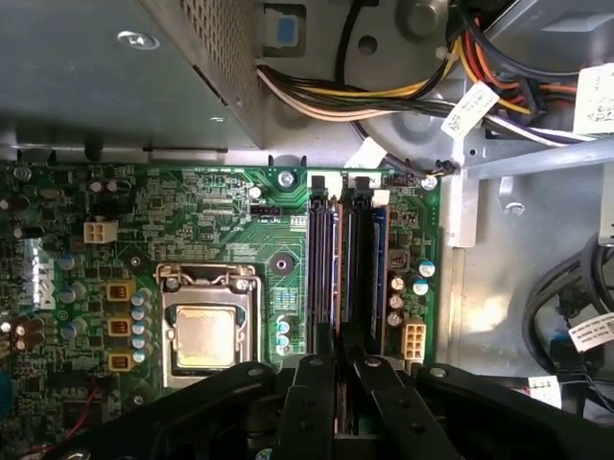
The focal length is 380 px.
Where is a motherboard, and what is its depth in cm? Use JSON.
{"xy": [152, 277], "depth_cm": 19.4}
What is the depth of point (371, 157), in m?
0.192
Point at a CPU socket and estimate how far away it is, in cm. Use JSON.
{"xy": [212, 328], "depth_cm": 19.3}
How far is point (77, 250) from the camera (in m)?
0.192
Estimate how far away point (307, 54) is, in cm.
19.4
